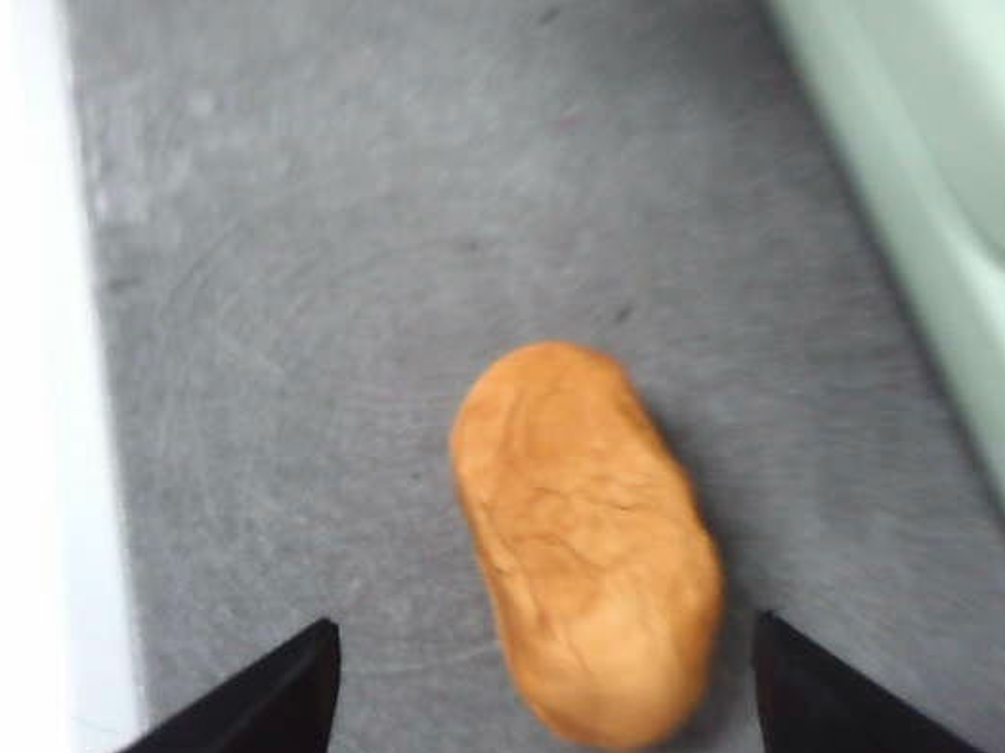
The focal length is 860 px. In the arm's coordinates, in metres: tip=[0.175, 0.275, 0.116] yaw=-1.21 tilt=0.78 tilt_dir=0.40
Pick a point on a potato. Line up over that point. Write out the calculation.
Potato: at (598, 564)
Spot straight below the gripper: (555, 690)
Gap right in the picture ≈ 0.009 m
Gap up in the picture ≈ 0.024 m
Picture right, in the arm's axes = (cos(yaw), sin(yaw)) = (cos(-1.21), sin(-1.21)) = (0.353, -0.936)
Picture up, in the arm's axes = (-sin(yaw), cos(yaw)) = (0.936, 0.353)
Move = gap right · picture right + gap up · picture up = 0.009 · (0.353, -0.936) + 0.024 · (0.936, 0.353) = (0.026, 0.000) m
New position = tip + move = (0.175, 0.275) + (0.026, 0.000) = (0.201, 0.275) m
Length of the move = √(0.026² + 0.000²) = 0.026 m
Already lined up (within 0.02 m)? 0.026 ≥ 0.02, so no
